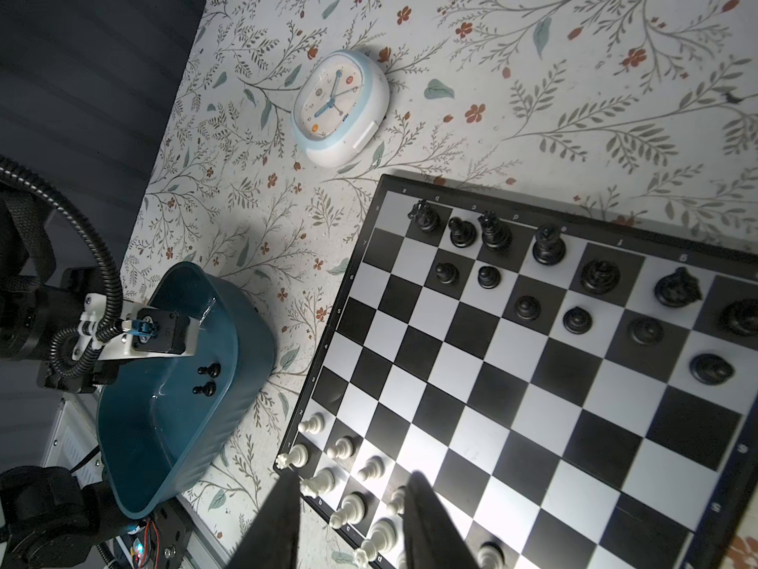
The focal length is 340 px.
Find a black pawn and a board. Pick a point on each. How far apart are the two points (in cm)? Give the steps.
Black pawn: at (463, 229), depth ≈ 24.9 cm
Board: at (594, 461), depth ≈ 20.6 cm
Gap across the image ≈ 15.4 cm
Depth gap = 24.9 − 20.6 = 4.3 cm
Distance = √(gap across the image² + depth gap²) = √(15.4² + 4.3²) = 16.0 cm
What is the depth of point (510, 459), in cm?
22.9
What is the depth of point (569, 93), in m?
0.257
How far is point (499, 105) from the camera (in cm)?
28.4
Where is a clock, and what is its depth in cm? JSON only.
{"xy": [345, 93], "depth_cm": 33.6}
